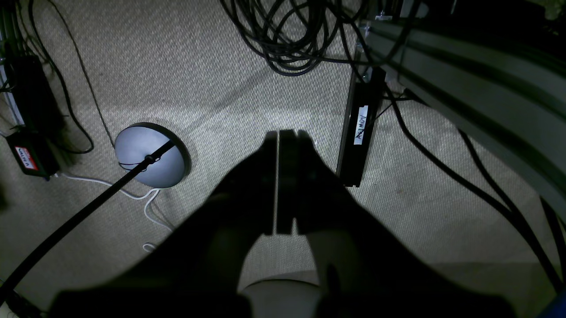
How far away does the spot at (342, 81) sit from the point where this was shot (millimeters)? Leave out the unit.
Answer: 613
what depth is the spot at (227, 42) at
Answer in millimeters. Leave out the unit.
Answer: 601
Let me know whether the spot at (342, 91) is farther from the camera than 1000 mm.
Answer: no
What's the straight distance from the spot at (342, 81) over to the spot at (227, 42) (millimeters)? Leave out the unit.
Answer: 306
